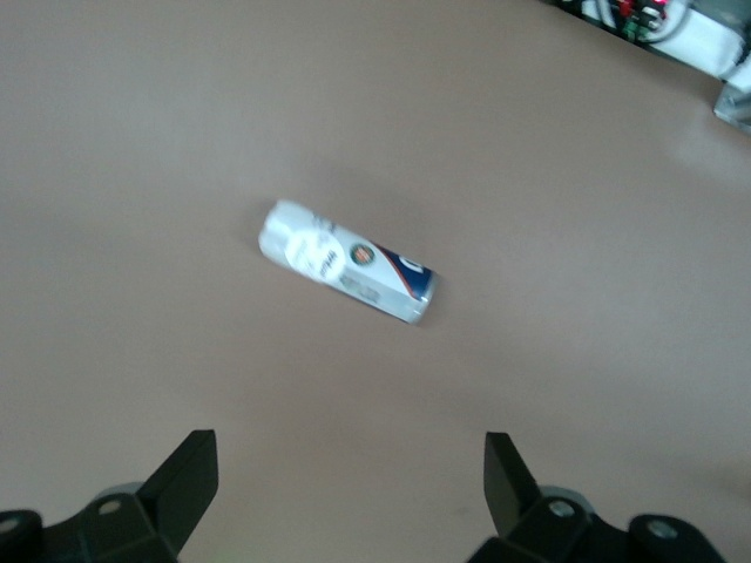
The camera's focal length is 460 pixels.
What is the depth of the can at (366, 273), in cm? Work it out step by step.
True span: about 21.6 cm
Endpoints: (265, 223), (428, 303)
Span in pixels = sqrt((428 - 265)^2 + (303 - 223)^2) = 182 px
Distance from the camera = focal length * true span / span in pixels = 460 * 21.6 / 182 = 54.6 cm
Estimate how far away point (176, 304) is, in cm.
60.8
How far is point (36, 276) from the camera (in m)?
0.593
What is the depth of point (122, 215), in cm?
58.8
